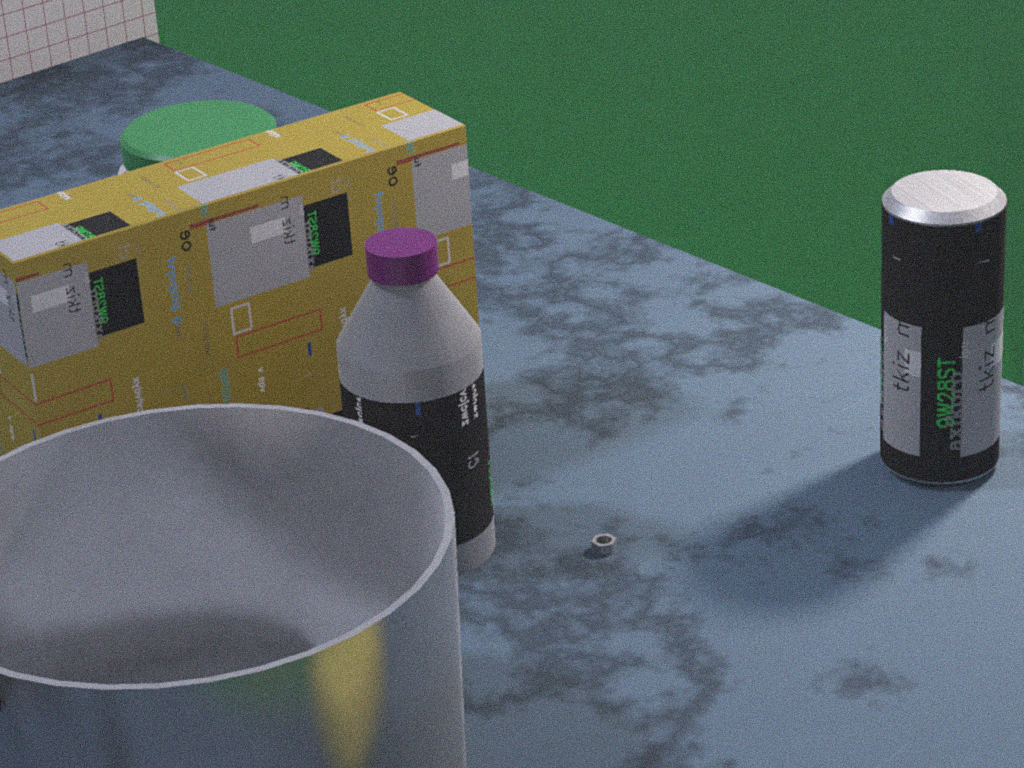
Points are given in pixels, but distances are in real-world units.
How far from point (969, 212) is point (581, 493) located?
21.6 cm

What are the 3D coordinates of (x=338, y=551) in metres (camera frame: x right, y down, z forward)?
(-0.069, 0.067, 1.065)

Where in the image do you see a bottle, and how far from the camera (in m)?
[422, 377], 1.102 m

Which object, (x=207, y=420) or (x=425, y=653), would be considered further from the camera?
(x=207, y=420)

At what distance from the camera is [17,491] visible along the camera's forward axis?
1.033 metres

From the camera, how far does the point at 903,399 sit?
1177mm

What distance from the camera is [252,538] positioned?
1077mm

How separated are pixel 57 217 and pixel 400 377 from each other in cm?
16.2

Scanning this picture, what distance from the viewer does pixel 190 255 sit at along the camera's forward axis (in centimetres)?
113.6

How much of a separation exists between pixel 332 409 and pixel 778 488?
204mm

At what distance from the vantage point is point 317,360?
3.918ft

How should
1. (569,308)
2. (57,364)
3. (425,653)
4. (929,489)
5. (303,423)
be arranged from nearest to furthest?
(425,653), (303,423), (57,364), (929,489), (569,308)

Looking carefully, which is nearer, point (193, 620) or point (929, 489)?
point (193, 620)

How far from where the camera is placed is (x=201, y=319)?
3.776 ft

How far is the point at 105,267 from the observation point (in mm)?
1114

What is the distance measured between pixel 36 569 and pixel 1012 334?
191.3 cm

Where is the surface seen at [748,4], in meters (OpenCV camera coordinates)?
(0.333, -0.535, 3.776)

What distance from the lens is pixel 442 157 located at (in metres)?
1.194
